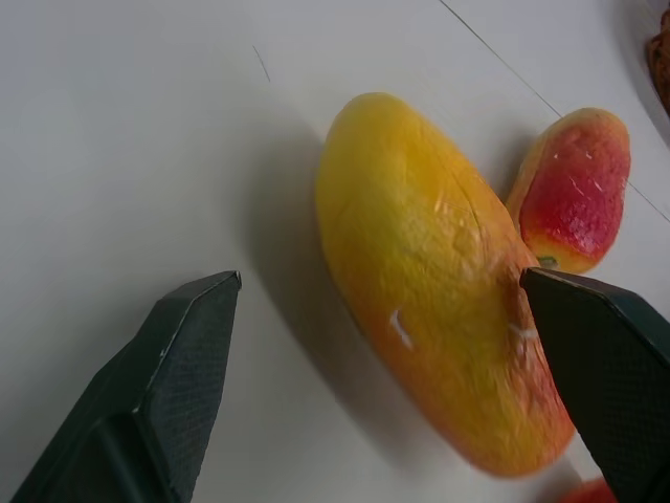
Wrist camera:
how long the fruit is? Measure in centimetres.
9.8cm.
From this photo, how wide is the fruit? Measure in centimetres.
4.5cm.
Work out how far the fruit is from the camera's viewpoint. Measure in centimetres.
8.9cm.
